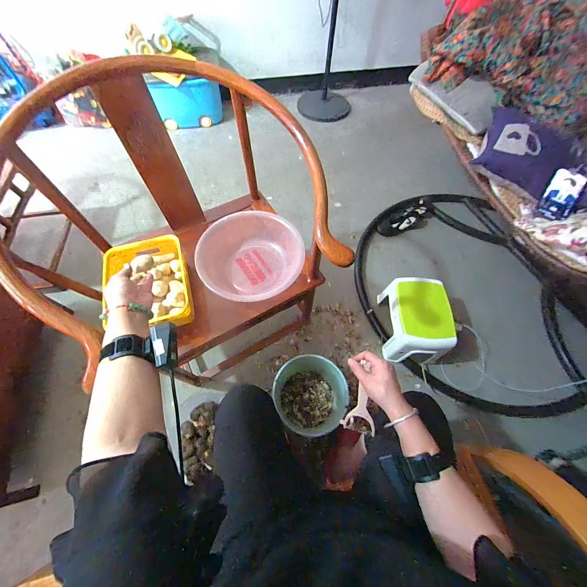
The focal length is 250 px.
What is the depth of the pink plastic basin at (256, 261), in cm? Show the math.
Endpoints: (194, 256), (305, 256)
Actual size ≈ 33.2 cm
Size in pixels = 305 - 194 = 111 px
Depth = focal length · actual size / size in pixels = 250 · 33.2 / 111 = 74.8 cm
